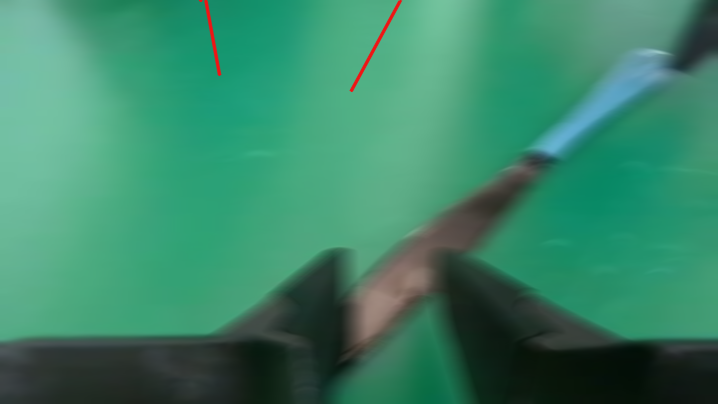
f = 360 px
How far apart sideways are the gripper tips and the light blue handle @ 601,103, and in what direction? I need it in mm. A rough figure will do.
right: 105
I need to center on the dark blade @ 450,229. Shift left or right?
right
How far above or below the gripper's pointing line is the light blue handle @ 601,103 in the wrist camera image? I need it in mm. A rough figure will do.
up: 42
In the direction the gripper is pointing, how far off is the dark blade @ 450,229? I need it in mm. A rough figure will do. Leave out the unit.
35
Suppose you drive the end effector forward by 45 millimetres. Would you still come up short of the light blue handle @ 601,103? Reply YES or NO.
YES
